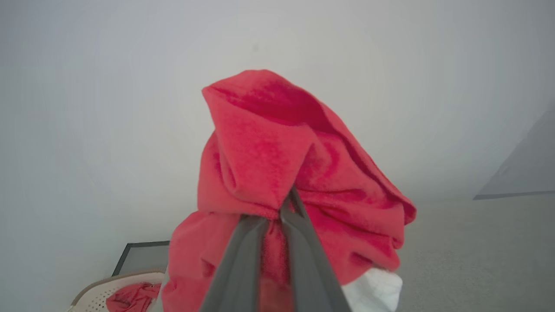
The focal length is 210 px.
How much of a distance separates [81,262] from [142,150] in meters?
0.46

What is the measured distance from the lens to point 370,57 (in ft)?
1.31

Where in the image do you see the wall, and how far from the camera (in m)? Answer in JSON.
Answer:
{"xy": [87, 87], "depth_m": 0.433}

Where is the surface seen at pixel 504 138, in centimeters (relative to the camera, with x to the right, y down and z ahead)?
(59.2, -2.7, 52.8)

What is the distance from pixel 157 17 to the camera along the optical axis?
35.8 centimetres

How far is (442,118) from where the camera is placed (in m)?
0.49

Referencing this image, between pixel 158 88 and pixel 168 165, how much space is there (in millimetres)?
215

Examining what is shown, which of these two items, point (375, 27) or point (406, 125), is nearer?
point (375, 27)

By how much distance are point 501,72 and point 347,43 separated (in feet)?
1.11

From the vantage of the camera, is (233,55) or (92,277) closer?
(233,55)

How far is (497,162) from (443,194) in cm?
16.8

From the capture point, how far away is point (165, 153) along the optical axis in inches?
21.23

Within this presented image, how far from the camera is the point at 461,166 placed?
1.933 ft

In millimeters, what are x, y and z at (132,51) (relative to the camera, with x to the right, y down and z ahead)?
(-270, -183, 390)

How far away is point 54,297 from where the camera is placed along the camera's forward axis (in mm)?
528

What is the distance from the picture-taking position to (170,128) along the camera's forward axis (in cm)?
49.4

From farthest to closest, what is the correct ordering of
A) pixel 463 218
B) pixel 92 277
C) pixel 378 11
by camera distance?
pixel 92 277 > pixel 463 218 > pixel 378 11

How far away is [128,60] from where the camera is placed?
40.1cm
